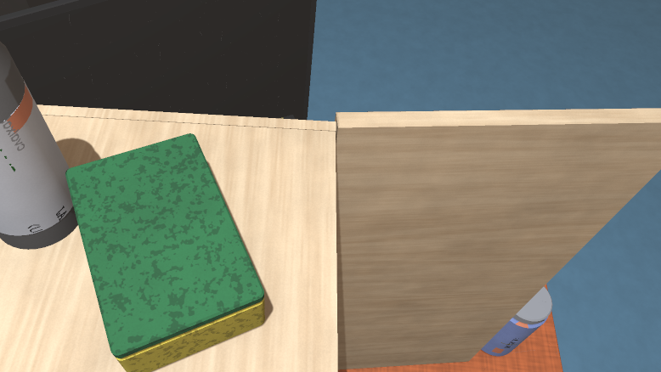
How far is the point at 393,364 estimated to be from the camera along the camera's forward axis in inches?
32.24

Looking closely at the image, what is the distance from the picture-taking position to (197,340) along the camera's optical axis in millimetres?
242

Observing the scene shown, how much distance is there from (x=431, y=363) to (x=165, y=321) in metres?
0.682

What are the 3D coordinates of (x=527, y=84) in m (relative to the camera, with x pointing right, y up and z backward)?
(0.850, 0.440, -2.306)

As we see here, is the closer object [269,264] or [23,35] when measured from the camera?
[269,264]

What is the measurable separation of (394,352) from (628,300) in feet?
4.325

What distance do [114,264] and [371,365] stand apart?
642mm

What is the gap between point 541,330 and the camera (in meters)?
0.886

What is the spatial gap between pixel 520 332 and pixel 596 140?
1.478 ft

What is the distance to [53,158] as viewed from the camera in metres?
0.252

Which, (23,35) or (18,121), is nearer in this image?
(18,121)

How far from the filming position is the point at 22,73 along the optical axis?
0.518 m

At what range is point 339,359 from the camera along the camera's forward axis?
2.532 feet

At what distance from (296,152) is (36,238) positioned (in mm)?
154

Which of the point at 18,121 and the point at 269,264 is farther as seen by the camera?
the point at 269,264

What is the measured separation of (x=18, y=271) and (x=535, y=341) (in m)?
0.812

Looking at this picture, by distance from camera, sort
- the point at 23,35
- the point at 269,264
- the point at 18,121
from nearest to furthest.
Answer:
the point at 18,121 < the point at 269,264 < the point at 23,35

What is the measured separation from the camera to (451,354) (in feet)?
2.631

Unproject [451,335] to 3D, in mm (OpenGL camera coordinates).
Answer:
(166, -206, -729)

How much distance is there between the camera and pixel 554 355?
0.864m

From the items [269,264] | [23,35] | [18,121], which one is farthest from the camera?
[23,35]

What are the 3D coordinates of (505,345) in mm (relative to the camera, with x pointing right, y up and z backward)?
(266, -242, -806)

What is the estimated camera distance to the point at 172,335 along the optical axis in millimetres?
226
